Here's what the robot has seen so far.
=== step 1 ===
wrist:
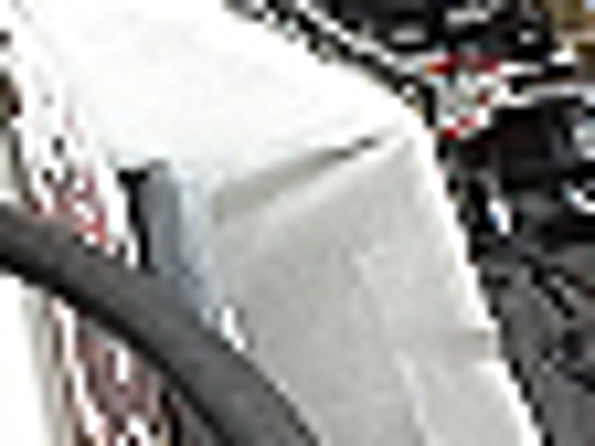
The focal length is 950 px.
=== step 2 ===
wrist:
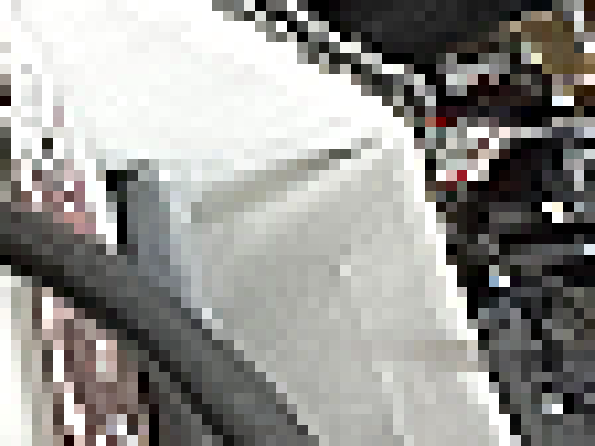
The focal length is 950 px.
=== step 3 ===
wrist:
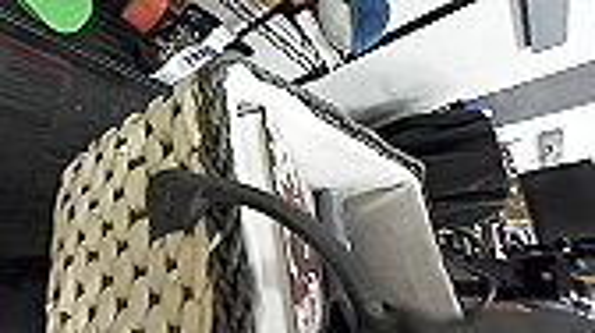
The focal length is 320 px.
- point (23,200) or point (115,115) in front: point (23,200)
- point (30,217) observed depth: 25.9 cm
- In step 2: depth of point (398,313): 47.4 cm
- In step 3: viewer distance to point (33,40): 28.5 cm
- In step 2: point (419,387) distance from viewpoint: 46.9 cm
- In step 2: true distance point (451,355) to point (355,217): 7.8 cm
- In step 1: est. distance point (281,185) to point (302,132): 4.3 cm
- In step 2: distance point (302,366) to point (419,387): 5.4 cm
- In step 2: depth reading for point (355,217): 48.9 cm
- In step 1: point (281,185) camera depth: 48.0 cm
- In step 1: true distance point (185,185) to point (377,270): 10.7 cm
